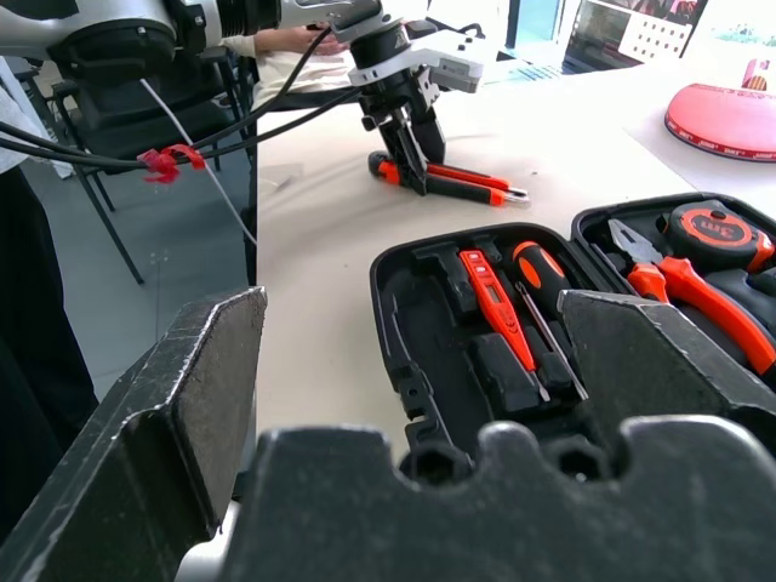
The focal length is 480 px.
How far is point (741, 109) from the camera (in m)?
0.499
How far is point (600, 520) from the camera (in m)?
0.045
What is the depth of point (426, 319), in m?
0.311
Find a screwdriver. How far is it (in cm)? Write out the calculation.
Pixel: (540, 272)
Edges: (527, 289), (561, 268)
Apparent size = √((561 − 527)² + (289 − 268)²) = 40 px
Real size ≈ 2.6 cm
Depth = focal length × real size ÷ apparent size = 480 × 2.6 ÷ 40 = 31.2 cm
